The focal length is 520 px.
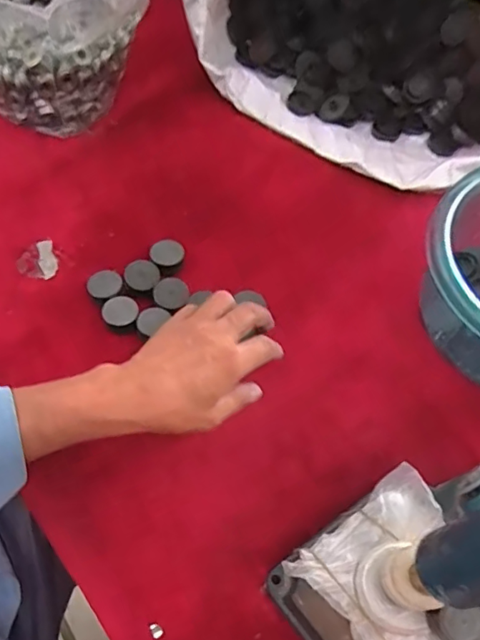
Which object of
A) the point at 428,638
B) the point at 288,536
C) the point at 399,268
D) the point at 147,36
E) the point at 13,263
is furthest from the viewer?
the point at 147,36

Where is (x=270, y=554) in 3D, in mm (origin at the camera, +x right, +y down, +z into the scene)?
(25, 183, 380)

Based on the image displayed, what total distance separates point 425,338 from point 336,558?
24.5cm

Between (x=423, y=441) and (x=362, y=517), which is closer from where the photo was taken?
(x=362, y=517)

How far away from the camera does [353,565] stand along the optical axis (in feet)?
1.15

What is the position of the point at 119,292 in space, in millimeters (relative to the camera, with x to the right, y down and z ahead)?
(-113, -22, 490)

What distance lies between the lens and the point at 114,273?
0.50 m

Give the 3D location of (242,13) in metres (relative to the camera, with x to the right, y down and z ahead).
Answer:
(-0.007, -0.361, 0.758)

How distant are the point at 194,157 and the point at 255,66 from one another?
0.17m

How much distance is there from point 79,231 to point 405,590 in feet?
1.43

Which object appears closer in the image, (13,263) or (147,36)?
(13,263)

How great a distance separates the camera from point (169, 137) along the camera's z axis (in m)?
0.63

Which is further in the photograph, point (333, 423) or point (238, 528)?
point (333, 423)

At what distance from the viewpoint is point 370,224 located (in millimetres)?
588

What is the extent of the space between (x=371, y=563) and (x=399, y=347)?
231mm

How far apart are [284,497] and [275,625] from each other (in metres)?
0.10

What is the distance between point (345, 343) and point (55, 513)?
1.003ft

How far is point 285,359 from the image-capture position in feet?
1.58

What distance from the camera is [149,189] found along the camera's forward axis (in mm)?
571

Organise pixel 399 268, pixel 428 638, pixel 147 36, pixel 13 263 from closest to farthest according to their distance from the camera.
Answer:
pixel 428 638
pixel 13 263
pixel 399 268
pixel 147 36

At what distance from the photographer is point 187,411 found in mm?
375

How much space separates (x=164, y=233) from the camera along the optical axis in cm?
54.5

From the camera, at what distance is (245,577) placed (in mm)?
367
